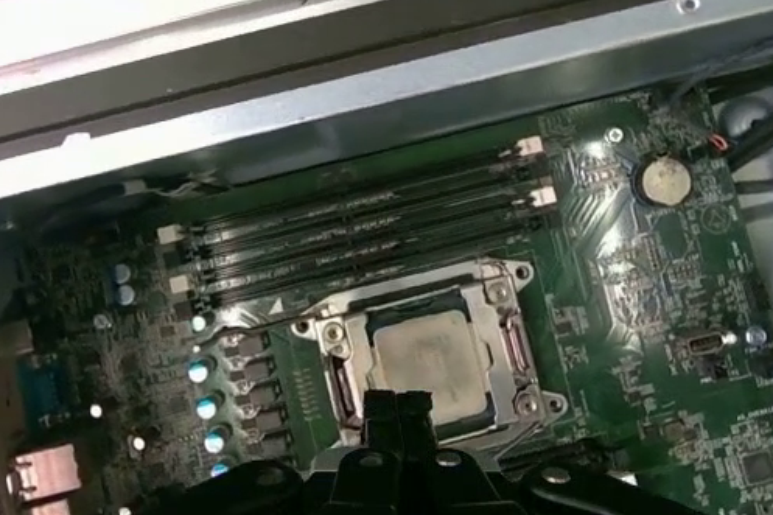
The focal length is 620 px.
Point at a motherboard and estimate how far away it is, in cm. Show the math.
Location: (545, 271)
Endpoints: (25, 316), (769, 318)
Apparent size = √((769 - 25)² + (318 - 316)²) = 744 px
Real size ≈ 30.2 cm
Depth = focal length × real size / apparent size = 620 × 30.2 / 744 = 25.2 cm
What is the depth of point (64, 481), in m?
0.227
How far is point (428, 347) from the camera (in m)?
0.247
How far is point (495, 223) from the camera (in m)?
0.256
